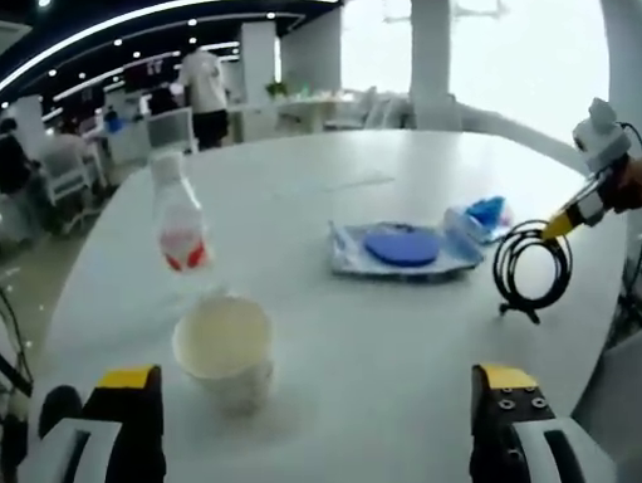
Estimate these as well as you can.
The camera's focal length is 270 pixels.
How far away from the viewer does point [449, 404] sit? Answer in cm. 18.2 cm
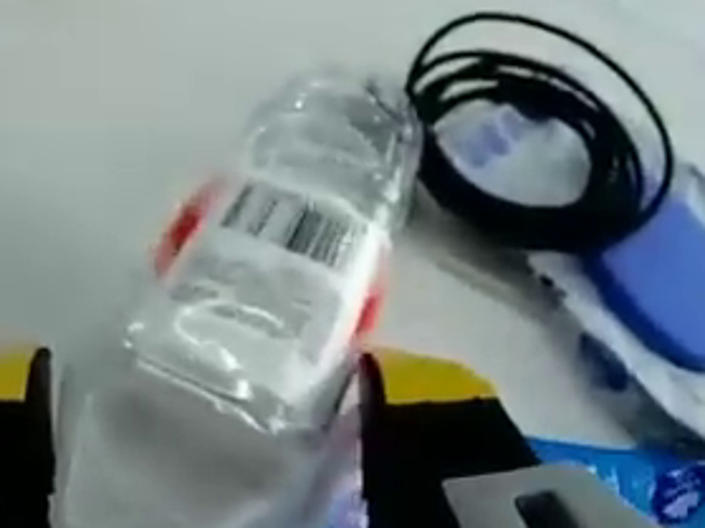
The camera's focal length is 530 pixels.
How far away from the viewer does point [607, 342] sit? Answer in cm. 16.1 cm
